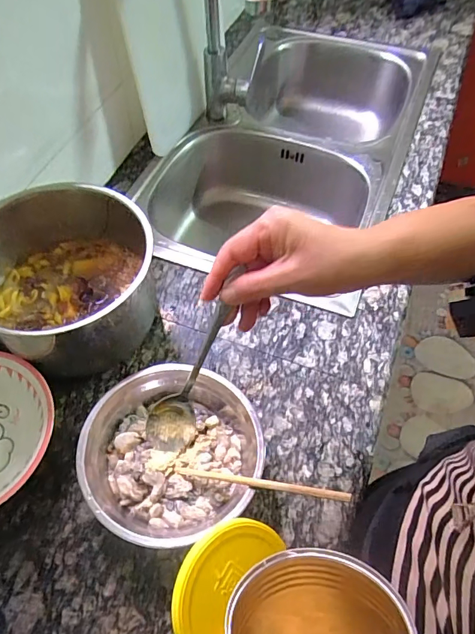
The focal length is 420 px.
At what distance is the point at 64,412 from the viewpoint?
0.51 m

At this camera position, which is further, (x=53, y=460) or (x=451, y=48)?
(x=451, y=48)

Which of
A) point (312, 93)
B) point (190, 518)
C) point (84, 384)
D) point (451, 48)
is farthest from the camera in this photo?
point (312, 93)

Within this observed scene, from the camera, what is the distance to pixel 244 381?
0.55 m

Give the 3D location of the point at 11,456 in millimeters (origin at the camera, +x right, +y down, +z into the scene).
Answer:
(-268, 166, 467)

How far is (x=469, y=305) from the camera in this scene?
33.8 centimetres

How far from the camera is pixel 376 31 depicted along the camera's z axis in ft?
3.43

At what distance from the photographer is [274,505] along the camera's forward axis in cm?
45.9

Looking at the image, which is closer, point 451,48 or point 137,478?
point 137,478

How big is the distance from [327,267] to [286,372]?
0.28 meters

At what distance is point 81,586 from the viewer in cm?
40.2

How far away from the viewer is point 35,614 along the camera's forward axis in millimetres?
385

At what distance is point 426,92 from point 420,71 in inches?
3.41

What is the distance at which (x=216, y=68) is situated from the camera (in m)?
0.79

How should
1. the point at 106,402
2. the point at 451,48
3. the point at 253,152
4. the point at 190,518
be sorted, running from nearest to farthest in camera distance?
the point at 190,518 → the point at 106,402 → the point at 253,152 → the point at 451,48

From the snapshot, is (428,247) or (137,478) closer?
(428,247)

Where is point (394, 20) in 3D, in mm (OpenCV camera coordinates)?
(340, -644, 1057)

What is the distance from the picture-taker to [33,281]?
0.57 metres

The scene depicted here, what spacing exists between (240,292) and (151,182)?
1.676 ft

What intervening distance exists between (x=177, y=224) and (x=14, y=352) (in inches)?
18.31

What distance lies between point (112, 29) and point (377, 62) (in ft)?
1.97

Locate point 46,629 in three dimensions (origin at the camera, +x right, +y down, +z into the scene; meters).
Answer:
(-0.192, 0.313, 0.378)

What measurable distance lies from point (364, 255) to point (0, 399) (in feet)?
1.48
